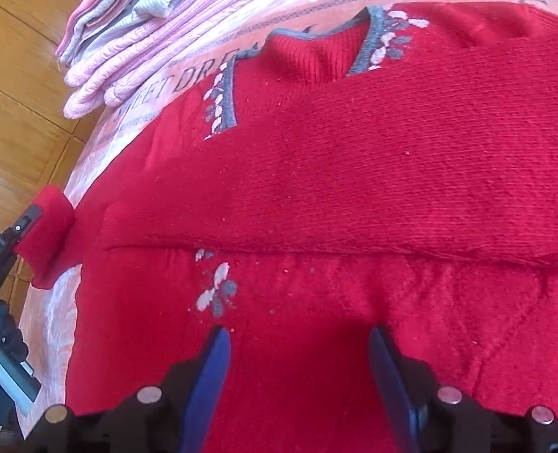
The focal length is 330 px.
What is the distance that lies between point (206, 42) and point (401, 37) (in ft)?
1.04

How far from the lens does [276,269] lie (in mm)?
159

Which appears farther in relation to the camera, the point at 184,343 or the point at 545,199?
the point at 184,343

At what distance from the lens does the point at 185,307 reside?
18.9 centimetres

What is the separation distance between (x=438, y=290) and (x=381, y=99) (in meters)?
0.10

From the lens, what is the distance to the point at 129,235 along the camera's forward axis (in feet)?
0.89

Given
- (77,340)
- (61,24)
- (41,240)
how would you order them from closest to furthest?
(77,340), (41,240), (61,24)

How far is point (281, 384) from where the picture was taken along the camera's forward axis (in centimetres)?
13.2

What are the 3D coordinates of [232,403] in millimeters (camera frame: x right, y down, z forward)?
(-24, 85, 143)

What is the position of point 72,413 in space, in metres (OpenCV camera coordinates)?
(-0.056, 0.048, 0.064)

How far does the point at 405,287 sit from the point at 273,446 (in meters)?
0.09

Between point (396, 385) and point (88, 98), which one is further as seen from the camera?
point (88, 98)

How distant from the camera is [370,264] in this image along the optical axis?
13.2 centimetres

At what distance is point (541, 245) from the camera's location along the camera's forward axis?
3.52 inches

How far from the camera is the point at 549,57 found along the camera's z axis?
0.10 meters

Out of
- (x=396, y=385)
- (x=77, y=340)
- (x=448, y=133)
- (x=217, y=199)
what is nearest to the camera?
(x=396, y=385)

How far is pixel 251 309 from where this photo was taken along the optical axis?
0.521 feet

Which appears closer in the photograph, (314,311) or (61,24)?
(314,311)

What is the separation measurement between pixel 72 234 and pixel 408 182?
1.347 ft

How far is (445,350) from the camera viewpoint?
0.10 metres

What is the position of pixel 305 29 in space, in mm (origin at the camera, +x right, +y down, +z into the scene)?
(21, -180, 260)

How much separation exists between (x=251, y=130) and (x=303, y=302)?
129mm

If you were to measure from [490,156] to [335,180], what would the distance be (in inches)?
2.89
